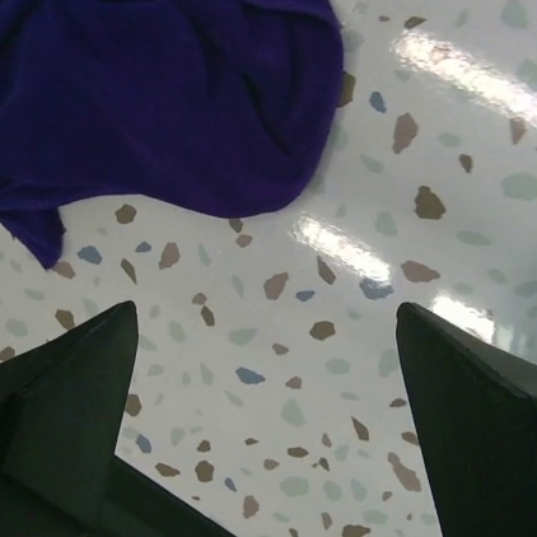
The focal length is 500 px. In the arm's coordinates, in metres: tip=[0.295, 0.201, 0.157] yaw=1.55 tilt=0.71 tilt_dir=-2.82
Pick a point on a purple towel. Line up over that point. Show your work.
Purple towel: pixel (168, 71)
Going straight down, the gripper lands at: (340, 233)
Gap right in the picture ≈ -0.085 m
Gap up in the picture ≈ 0.086 m
Picture right, in the arm's axes = (cos(yaw), sin(yaw)) = (cos(1.55), sin(1.55)) = (0.021, 1.000)
Picture up, in the arm's axes = (-sin(yaw), cos(yaw)) = (-1.000, 0.021)
Move = gap right × picture right + gap up × picture up = -0.085 × (0.021, 1.000) + 0.086 × (-1.000, 0.021) = (-0.088, -0.083) m
Goal = tip + move = (0.295, 0.201) + (-0.088, -0.083) = (0.207, 0.118) m
Length of the move = √((-0.088)² + (-0.083)²) = 0.121 m
Lined up before the move (within 0.02 m)? 0.121 ≥ 0.02, so no
